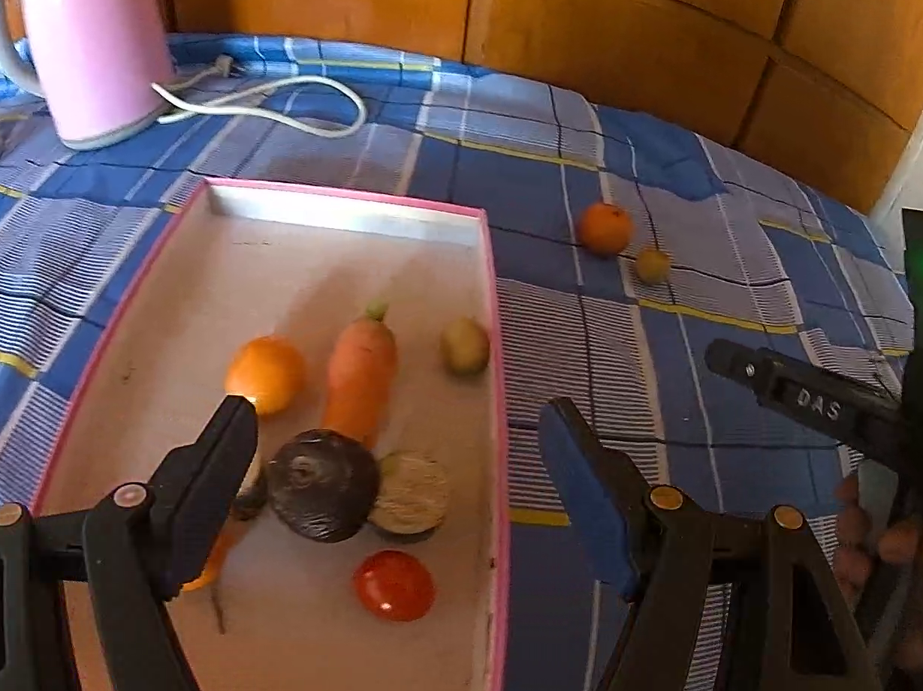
**Which image direction, left or right, takes a centred tool toward the dark round fruit seen at <322, 484>? Answer in JSON.**
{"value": "left"}

**The pink kettle never gets reached by a sideways scan starting at the image centre if the scan goes which way, left or right? Answer in JSON.**
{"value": "right"}

**If a depth image from this camera shows near things brighter, would the dark round fruit seen at <322, 484> appear darker than the pink kettle? Answer in JSON.**
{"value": "no"}

**If the image were flipped left-to-right, on which side of the dark round fruit seen at <322, 484> would the pink kettle be, right or left? Answer in JSON.**
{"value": "right"}

**To get the small yellow fruit seen at <652, 265> sliding away from the carrot, which side of it do I hit, right or left, camera view? Answer in JSON.**
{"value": "left"}

**Suppose the small yellow fruit seen at <652, 265> and the carrot switched positions. On which side of the small yellow fruit seen at <652, 265> would the carrot then be, left or right? Answer in JSON.**
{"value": "right"}

